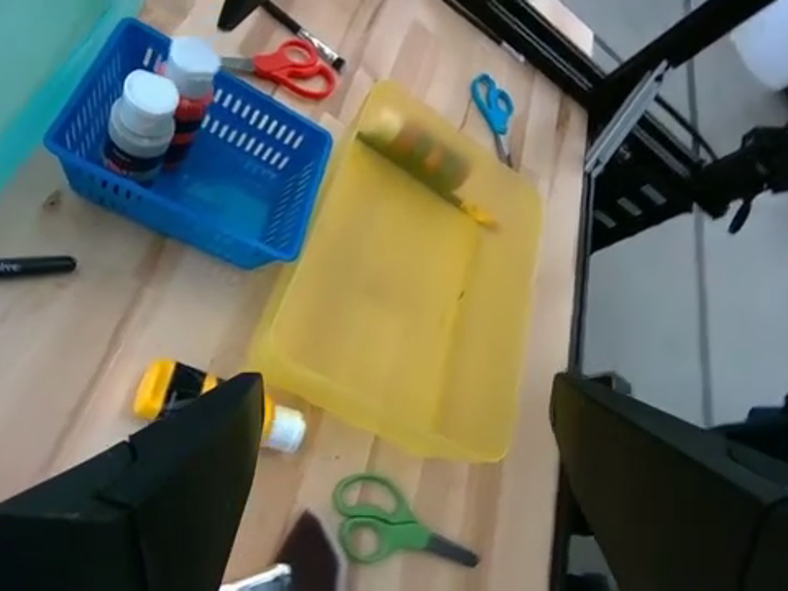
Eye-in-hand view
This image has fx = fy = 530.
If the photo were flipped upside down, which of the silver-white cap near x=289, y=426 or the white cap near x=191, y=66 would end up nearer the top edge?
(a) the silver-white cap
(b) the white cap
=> a
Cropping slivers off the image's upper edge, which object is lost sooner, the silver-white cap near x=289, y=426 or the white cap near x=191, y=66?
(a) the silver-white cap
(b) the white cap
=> b
